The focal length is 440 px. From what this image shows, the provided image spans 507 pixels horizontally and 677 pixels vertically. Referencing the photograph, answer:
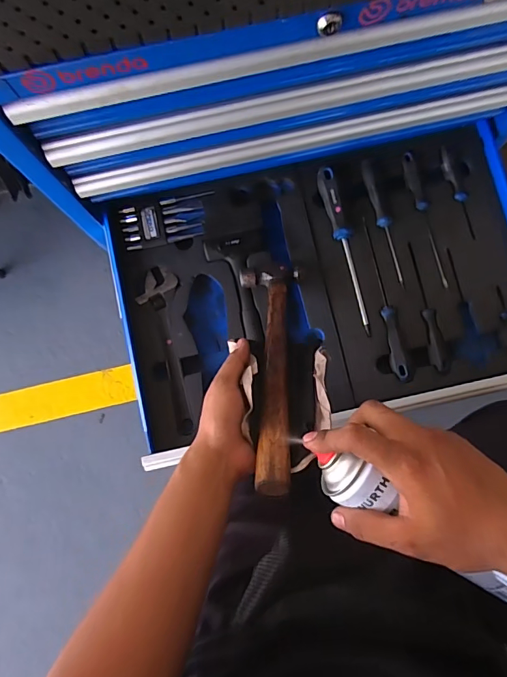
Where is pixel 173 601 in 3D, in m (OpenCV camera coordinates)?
(-0.063, 0.207, 0.346)

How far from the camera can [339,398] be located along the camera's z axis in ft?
2.045

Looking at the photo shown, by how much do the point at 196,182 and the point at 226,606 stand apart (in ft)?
1.821

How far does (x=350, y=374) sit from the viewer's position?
2.066 ft

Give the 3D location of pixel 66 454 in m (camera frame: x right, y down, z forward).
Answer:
(-0.544, 0.336, 1.279)

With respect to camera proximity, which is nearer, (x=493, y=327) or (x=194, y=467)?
(x=194, y=467)

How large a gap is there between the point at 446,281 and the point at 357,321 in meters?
0.146

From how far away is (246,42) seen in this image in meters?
0.370

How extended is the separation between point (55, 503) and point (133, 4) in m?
1.291

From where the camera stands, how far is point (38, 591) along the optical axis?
128.3cm

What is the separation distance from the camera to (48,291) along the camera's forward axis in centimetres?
134.2

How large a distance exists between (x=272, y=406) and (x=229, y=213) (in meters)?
0.325

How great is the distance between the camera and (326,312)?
25.07 inches

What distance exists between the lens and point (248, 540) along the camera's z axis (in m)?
0.499

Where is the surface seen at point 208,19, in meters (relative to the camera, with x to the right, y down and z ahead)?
(-0.035, -0.252, 0.347)

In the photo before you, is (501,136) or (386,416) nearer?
(386,416)

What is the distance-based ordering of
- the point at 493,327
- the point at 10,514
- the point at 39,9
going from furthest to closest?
the point at 10,514, the point at 493,327, the point at 39,9

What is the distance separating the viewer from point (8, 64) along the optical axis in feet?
1.134

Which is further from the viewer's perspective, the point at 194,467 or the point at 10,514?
the point at 10,514

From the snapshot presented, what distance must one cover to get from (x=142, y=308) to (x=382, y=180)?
1.332 feet

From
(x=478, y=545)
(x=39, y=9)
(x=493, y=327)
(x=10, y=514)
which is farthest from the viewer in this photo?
(x=10, y=514)

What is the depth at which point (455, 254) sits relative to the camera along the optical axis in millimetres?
647

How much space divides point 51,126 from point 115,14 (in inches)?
6.59
